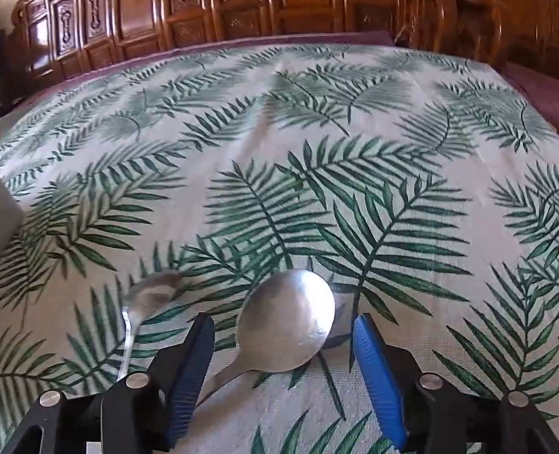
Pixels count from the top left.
Prompt: Straight-line distance, the surface at (100,207) to the surface at (461,148), in m? Just the number.
Response: 0.304

Prompt: Which one is more distant from the lens: the surface at (379,296) or the surface at (100,207)?
Response: surface at (100,207)

Prompt: Any idea how far the surface at (505,35) is from the surface at (284,445), in m? Just the number.
Response: 0.712

Prompt: Which is the more distant of the surface at (284,445) and the surface at (490,152)?
Response: surface at (490,152)

